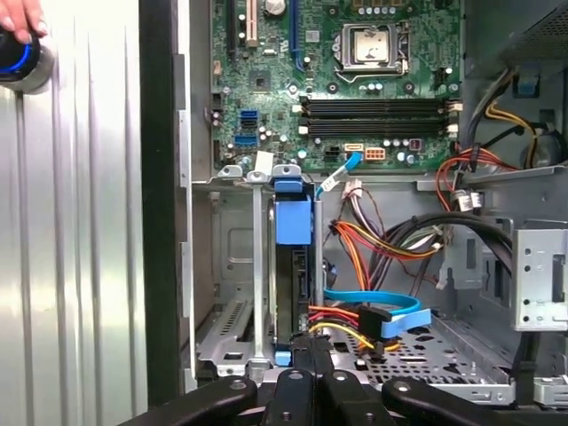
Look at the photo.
Q1. How far does the disk at (292,266) lie from the point of view of this shot?
A1. 22.1 centimetres

Q2. Need the closer of the surface at (152,304) and the surface at (274,17) to the camera.
A2. the surface at (152,304)

Q3. Could you figure out which of the surface at (356,348) and the surface at (120,252) is farther away?
A3. the surface at (120,252)

Q4. What is the distance between the camera and the surface at (23,178)?
A4. 38.0 centimetres

Q5. what depth is the surface at (454,381) at
A5. 23.2 centimetres

Q6. So is the surface at (482,291) further from the camera than 80 centimetres, would you say? (yes/no)
A6. no

